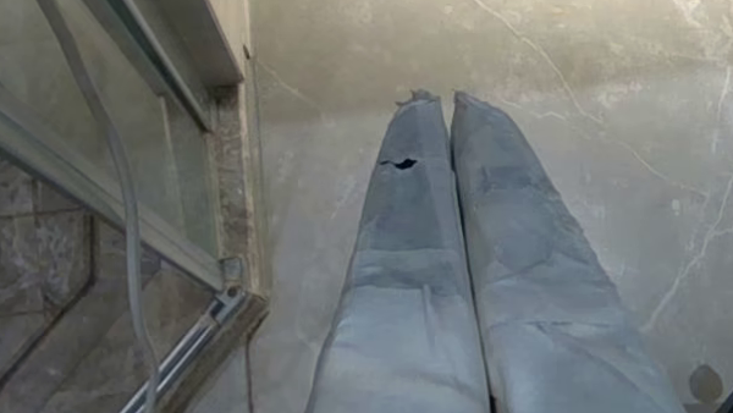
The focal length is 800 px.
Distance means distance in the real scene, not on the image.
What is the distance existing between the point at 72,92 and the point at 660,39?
1.765 feet

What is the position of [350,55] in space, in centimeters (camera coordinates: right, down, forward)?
(-1.6, -13.5, 69.7)

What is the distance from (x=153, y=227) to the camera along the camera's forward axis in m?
0.435

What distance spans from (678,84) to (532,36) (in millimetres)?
135

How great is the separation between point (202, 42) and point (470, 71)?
246mm

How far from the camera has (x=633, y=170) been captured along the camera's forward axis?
66.5 cm

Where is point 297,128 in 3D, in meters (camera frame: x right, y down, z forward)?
(-0.061, -0.068, 0.681)

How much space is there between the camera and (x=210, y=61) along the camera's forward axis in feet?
1.957

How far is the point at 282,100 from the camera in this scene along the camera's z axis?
688mm

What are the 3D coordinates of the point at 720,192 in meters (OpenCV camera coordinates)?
(0.298, -0.012, 0.658)

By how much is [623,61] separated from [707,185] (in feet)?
0.425

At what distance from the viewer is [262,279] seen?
62.6cm

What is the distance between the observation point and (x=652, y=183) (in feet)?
2.169

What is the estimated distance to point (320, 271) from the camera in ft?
2.121

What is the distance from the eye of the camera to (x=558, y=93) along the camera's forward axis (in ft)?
2.244

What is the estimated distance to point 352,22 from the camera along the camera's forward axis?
705mm

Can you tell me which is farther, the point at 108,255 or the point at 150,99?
the point at 108,255

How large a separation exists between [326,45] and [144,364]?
31.2 centimetres

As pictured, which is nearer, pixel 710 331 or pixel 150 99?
pixel 150 99

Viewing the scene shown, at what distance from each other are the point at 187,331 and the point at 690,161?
437mm
